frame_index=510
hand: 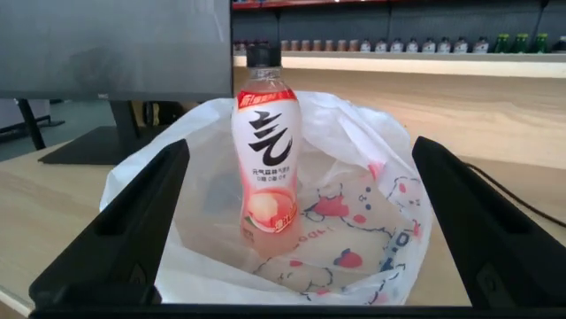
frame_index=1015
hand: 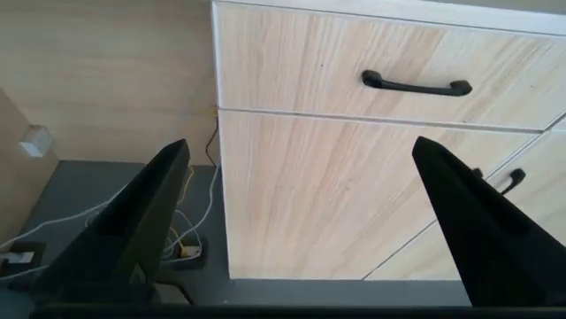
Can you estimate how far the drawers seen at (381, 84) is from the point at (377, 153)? 17.5 cm or so.
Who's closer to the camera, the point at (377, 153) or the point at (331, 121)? The point at (331, 121) is in front.
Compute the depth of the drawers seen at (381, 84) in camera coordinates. The camera is 34.0 cm from the drawers seen at (381, 84).
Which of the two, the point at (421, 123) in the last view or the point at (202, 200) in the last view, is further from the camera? That's the point at (202, 200) in the last view.
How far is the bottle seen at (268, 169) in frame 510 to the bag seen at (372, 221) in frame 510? roughly 16.7 cm
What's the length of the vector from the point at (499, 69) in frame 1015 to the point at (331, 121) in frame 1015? Estimated: 20.9 cm.
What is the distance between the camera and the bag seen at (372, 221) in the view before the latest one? Its depth is about 35.3 cm.
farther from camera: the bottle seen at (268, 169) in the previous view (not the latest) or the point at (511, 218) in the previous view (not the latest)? That would be the bottle seen at (268, 169) in the previous view (not the latest).
